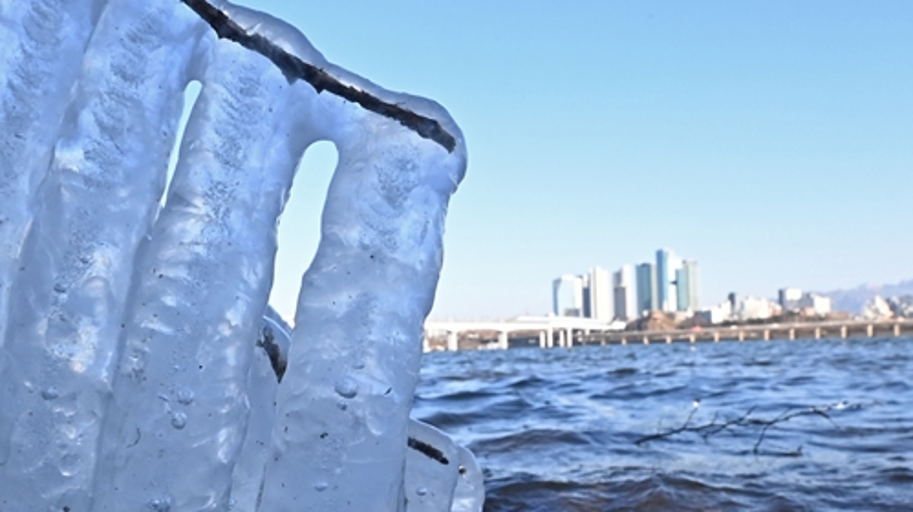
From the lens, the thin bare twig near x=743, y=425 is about 2.88 metres away.
